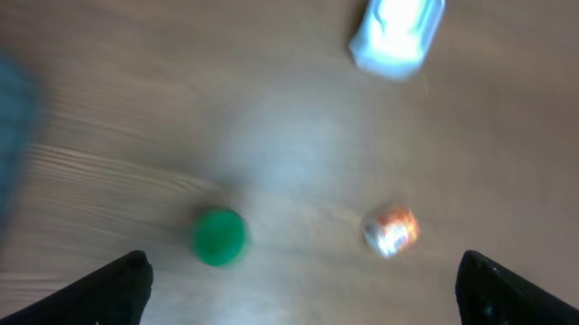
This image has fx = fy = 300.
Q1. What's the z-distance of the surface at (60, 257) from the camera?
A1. It's about 14.9 inches away.

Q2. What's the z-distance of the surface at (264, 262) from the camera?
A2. It's about 17.0 inches away.

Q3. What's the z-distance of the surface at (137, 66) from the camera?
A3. It's about 15.7 inches away.

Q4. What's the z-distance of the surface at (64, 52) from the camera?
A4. It's about 15.0 inches away.

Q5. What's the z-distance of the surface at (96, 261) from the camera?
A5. It's about 15.2 inches away.

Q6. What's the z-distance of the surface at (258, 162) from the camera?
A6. It's about 16.9 inches away.

